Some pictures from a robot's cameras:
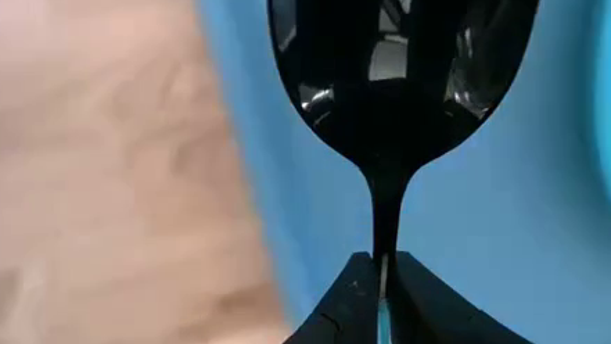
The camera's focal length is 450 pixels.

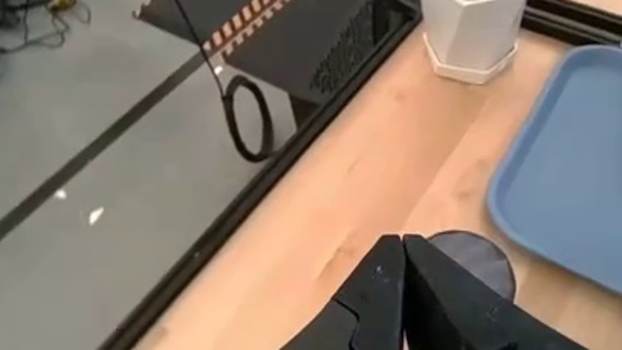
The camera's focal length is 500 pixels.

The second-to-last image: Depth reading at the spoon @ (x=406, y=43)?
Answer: 82 mm
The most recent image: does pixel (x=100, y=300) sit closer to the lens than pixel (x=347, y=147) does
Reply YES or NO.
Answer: NO
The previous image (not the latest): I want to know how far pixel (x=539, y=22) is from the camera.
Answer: 189 mm
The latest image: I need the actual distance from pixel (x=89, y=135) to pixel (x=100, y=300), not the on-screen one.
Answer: 629 mm
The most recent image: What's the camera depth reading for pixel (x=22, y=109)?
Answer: 1918 mm
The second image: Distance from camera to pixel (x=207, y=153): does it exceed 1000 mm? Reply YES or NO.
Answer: YES
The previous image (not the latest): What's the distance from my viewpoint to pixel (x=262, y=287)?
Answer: 208 mm
